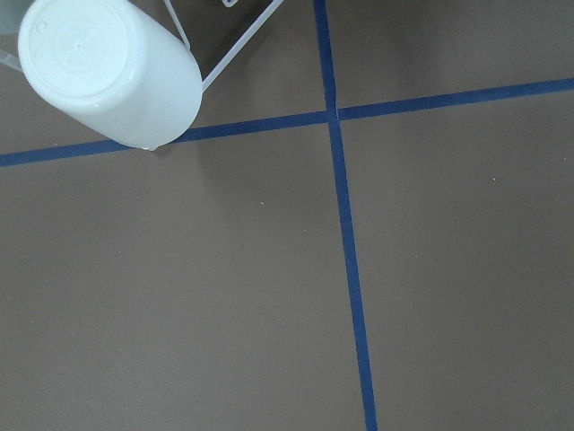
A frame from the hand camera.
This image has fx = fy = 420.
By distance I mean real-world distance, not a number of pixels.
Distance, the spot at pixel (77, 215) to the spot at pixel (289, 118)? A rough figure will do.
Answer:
193mm
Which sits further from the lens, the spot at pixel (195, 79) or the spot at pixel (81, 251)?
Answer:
The spot at pixel (81, 251)
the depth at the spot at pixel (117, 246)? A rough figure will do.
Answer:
348mm
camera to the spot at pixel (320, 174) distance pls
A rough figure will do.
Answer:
343mm
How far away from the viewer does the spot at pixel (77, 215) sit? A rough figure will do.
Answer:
346mm
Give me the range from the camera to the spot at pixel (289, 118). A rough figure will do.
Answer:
340mm
